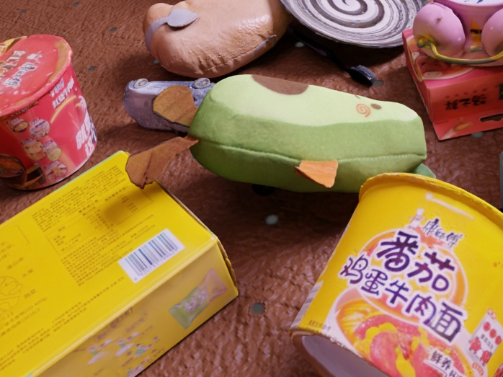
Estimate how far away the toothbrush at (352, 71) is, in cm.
73.1
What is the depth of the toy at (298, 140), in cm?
54.4
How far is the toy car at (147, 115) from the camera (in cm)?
66.8
